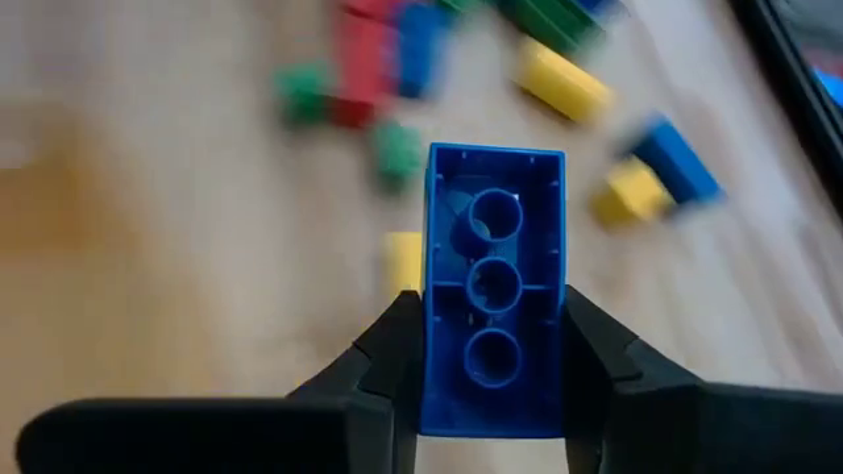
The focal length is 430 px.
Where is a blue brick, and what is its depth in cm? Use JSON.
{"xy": [411, 21], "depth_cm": 28.4}
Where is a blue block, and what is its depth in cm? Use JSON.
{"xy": [478, 271], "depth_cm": 9.5}
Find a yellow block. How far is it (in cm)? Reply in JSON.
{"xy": [551, 78], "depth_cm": 29.1}
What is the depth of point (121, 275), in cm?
22.7
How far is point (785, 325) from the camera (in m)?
0.289
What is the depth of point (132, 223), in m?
0.238
